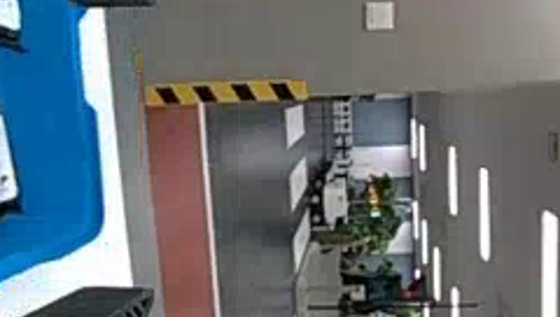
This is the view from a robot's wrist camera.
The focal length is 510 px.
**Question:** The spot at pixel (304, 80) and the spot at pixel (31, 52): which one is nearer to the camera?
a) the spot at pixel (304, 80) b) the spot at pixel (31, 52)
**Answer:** b)

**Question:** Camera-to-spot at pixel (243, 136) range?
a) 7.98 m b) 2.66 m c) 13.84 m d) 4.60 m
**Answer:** d)

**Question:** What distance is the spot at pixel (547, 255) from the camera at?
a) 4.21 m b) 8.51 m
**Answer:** a)

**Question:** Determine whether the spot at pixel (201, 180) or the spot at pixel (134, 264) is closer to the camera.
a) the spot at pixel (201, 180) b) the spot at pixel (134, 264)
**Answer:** b)

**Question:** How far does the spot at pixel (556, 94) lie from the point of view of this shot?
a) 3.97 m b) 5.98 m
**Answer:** a)

